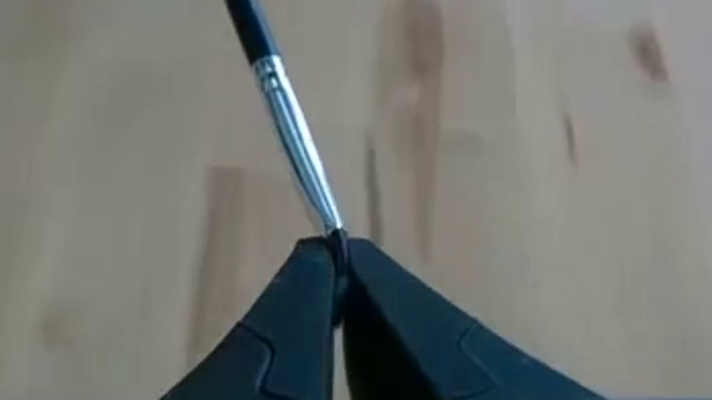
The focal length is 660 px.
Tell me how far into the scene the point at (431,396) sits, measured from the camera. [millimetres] About 66mm.
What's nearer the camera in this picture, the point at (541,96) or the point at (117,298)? The point at (117,298).
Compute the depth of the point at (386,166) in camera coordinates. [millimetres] About 180mm.
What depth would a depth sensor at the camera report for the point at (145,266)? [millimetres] About 164mm.
